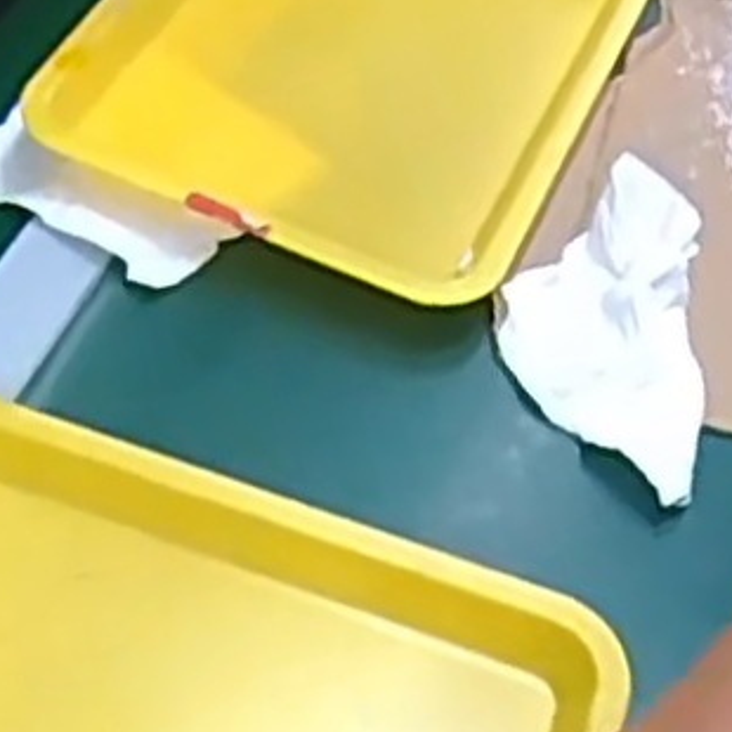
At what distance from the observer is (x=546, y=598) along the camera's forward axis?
25.88 inches

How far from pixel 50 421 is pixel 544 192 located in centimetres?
28.8

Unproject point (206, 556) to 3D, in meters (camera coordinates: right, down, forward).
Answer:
(-0.069, 0.082, 0.675)

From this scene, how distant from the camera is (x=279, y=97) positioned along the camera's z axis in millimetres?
901

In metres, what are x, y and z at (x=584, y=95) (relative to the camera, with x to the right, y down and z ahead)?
(0.119, -0.148, 0.864)

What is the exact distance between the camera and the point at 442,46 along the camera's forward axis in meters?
0.963

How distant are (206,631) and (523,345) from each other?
0.212m

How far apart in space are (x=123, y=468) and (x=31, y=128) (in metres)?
0.228

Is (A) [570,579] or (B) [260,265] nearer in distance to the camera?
(A) [570,579]

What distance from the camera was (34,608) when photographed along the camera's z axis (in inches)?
25.50

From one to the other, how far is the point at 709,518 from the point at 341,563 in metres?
0.167

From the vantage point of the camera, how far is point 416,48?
95.9 cm

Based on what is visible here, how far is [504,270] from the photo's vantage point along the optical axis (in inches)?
30.53

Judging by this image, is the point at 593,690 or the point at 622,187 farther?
the point at 622,187

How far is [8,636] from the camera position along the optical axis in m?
0.639

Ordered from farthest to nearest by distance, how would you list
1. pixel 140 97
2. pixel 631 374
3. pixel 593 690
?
1. pixel 140 97
2. pixel 631 374
3. pixel 593 690

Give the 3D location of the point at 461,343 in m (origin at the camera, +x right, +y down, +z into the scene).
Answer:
(0.046, -0.011, 0.762)

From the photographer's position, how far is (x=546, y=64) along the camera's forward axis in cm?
98.0

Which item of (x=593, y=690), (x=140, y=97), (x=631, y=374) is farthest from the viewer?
(x=140, y=97)

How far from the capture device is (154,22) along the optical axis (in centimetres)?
85.5

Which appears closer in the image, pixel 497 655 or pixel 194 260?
pixel 497 655

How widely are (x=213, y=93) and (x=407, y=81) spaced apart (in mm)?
136

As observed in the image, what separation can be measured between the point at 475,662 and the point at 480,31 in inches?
17.95
